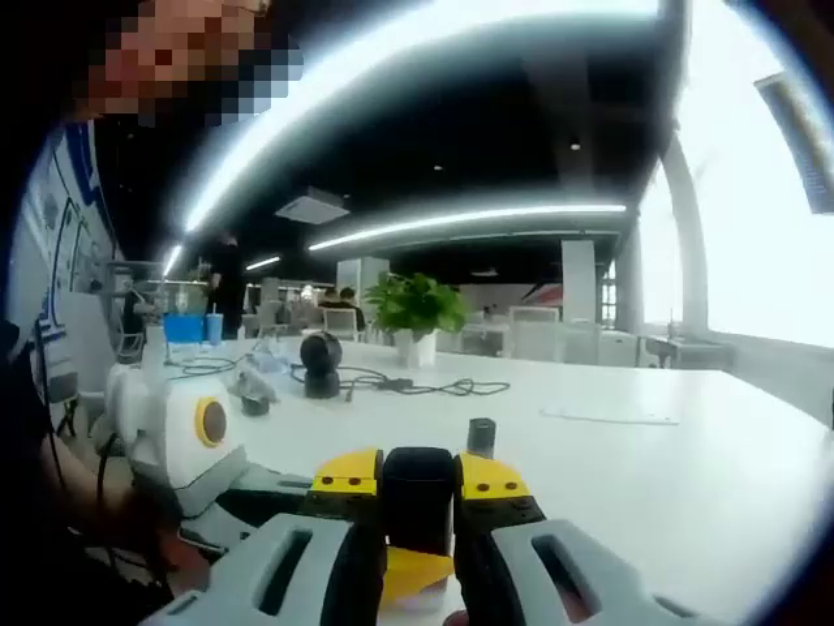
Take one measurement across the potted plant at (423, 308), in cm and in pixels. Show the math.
True size ≈ 24.4 cm
Opposite edges: (389, 331), (452, 290)
Apparent size = sqrt((452 - 389)^2 + (331 - 290)^2) = 75 px
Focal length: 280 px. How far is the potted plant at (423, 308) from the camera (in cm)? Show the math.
Distance = focal length * true size / apparent size = 280 * 24.4 / 75 = 91.1 cm
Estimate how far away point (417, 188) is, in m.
3.280
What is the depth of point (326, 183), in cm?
302.2
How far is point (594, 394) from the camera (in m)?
0.575
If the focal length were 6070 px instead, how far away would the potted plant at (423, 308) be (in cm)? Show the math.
Distance = focal length * true size / apparent size = 6070 * 24.4 / 75 = 1974.8 cm
